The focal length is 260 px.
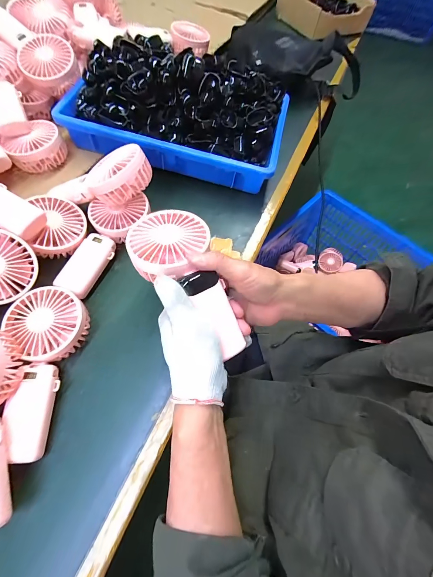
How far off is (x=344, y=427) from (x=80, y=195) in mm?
435

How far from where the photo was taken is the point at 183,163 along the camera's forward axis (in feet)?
1.408

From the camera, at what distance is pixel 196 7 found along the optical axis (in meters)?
0.740

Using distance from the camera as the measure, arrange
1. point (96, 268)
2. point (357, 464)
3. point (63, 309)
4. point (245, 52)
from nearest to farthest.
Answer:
point (357, 464)
point (63, 309)
point (96, 268)
point (245, 52)

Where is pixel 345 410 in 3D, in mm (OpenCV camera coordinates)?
(130, 124, 263)

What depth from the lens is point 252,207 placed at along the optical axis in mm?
475

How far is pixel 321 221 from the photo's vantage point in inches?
40.81

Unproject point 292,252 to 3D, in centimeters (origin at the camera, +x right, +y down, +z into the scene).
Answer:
(33.2, -15.9, 113.7)

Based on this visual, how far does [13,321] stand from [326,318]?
14.48 inches

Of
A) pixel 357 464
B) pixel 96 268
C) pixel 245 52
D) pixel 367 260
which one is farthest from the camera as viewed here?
pixel 367 260

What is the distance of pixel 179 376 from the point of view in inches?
8.94

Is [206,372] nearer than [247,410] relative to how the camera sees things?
Yes

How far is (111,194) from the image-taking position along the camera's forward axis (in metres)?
0.340

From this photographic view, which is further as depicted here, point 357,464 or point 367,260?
point 367,260

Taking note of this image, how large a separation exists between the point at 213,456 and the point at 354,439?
12.7 centimetres

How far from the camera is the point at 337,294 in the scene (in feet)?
1.010

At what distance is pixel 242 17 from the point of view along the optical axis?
0.739 meters

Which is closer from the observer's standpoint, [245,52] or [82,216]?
[82,216]

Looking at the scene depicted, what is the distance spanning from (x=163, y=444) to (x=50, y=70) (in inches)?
22.96

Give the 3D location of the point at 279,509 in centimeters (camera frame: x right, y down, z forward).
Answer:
(6.2, 21.9, 25.7)

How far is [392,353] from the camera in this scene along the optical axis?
0.246 metres

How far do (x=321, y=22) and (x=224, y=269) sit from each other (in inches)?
36.24

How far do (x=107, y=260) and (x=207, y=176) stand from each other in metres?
0.222
